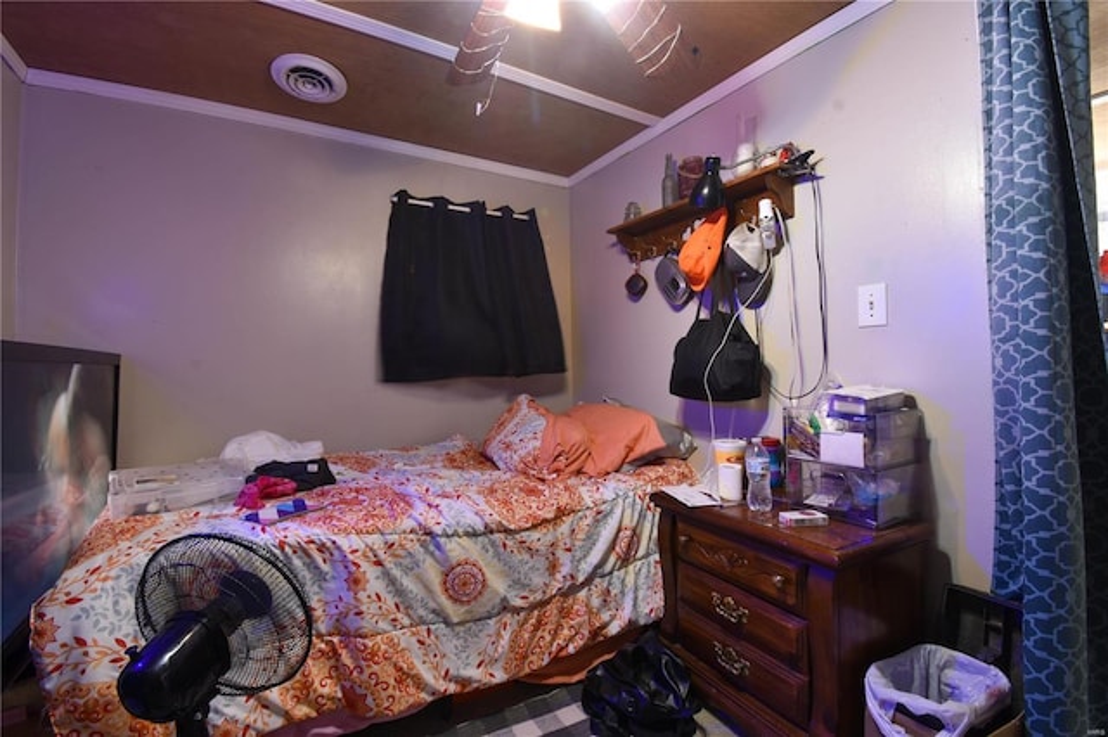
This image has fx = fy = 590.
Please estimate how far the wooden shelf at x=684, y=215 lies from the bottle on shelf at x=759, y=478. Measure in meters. 1.02
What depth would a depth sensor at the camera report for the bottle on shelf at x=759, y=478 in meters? 1.61
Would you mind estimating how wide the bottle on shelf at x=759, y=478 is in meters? 0.06
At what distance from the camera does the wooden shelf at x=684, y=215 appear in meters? 2.15
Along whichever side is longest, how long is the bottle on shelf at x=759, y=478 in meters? 0.20
